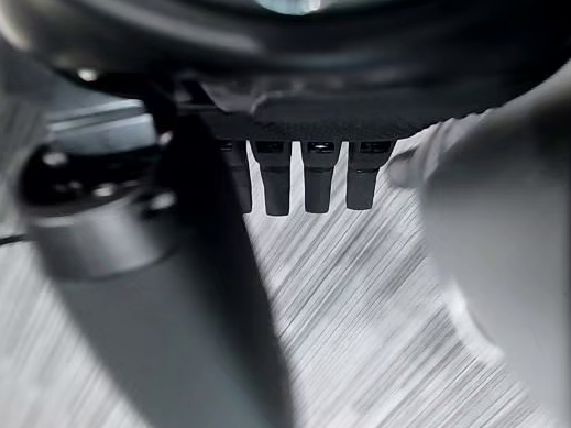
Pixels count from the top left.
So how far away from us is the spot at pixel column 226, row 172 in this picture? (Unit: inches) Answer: Around 2.9 inches.
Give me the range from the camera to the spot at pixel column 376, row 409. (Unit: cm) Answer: That's 66.3 centimetres.
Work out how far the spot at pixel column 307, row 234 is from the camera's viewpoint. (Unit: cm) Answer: The depth is 59.0 centimetres.
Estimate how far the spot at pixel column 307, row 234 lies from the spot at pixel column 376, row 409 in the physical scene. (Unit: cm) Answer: Just about 38.9 centimetres.
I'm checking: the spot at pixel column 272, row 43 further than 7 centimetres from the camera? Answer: No.
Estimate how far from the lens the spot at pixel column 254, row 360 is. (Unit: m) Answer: 0.082 metres from the camera.
